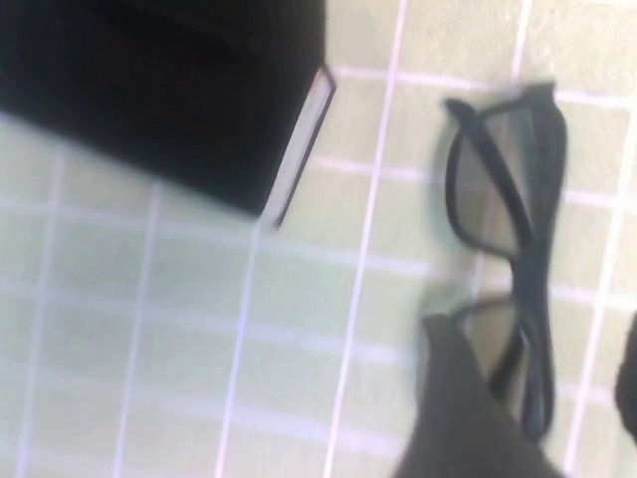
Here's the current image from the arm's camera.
Input: The spot at (422,261) to the spot at (42,318), how far, in centimetres?
Output: 17.8 cm
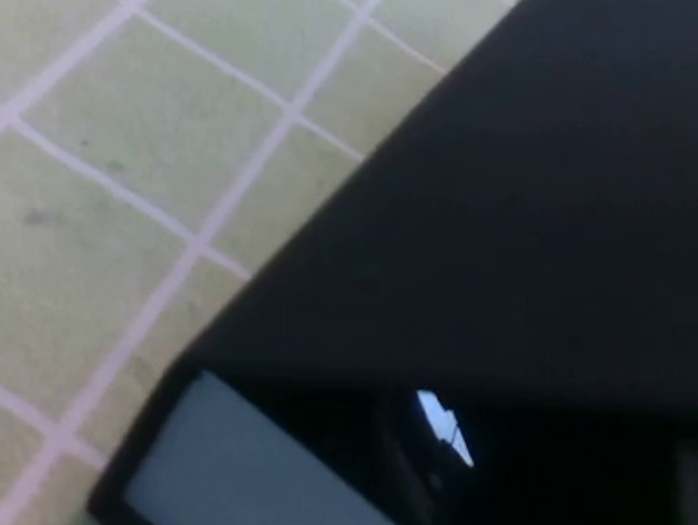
Input: The spot at (183,518) to the spot at (290,142), how far, in centimetres?
Output: 9.9 cm
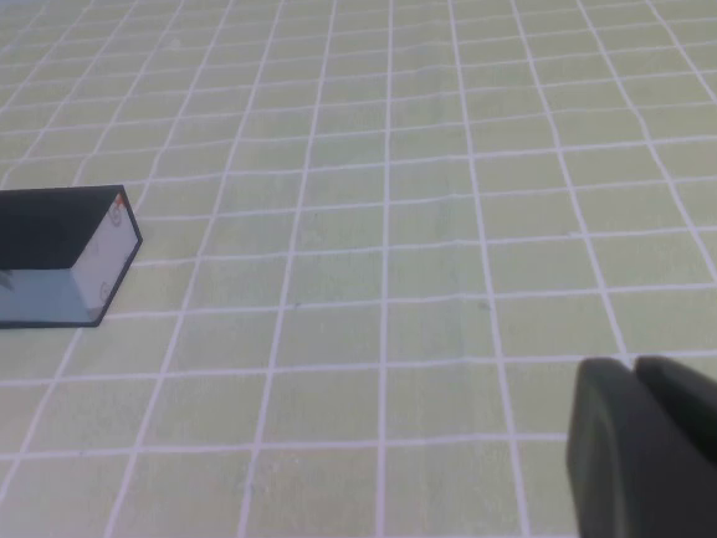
Input: The spot at (297,208) to the spot at (665,269), how far, in centimetres?
Output: 18.8 cm
